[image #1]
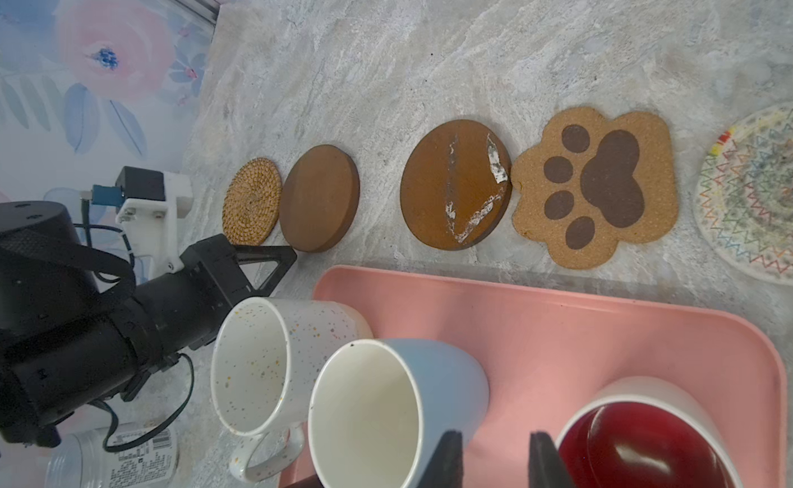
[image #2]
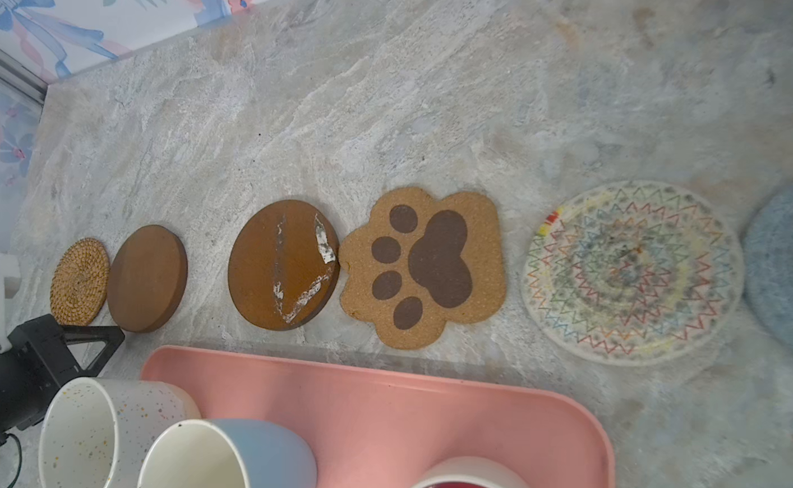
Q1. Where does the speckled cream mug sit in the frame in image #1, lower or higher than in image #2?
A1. higher

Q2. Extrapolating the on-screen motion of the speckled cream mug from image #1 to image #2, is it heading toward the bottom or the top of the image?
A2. the bottom

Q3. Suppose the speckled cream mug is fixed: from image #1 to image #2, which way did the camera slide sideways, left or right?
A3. right

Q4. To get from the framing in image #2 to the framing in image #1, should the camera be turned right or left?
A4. left

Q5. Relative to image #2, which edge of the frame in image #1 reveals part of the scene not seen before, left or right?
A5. left

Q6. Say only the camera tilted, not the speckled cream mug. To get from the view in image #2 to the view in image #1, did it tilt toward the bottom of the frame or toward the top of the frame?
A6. toward the bottom of the frame

